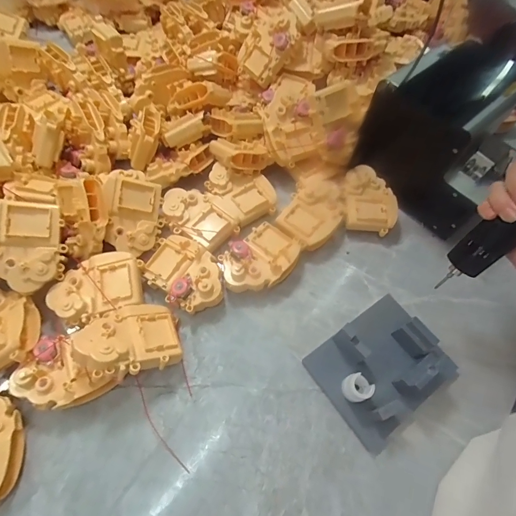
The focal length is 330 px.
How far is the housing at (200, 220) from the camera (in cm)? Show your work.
Endpoints: (165, 193), (223, 242)
True size ≈ 9.8 cm
Size in pixels = √((223 − 165)² + (242 − 193)²) = 76 px
Distance from the camera = focal length × true size ÷ size in pixels = 330 × 9.8 ÷ 76 = 42.6 cm
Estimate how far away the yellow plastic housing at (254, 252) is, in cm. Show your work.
Endpoints: (226, 287), (297, 241)
True size ≈ 10.5 cm
Size in pixels = √((297 − 226)² + (287 − 241)²) = 85 px
Distance from the camera = focal length × true size ÷ size in pixels = 330 × 10.5 ÷ 85 = 40.8 cm
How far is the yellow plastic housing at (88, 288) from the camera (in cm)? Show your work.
Endpoints: (47, 305), (140, 271)
True size ≈ 11.1 cm
Size in pixels = √((140 − 47)² + (305 − 271)²) = 99 px
Distance from the camera = focal length × true size ÷ size in pixels = 330 × 11.1 ÷ 99 = 37.0 cm
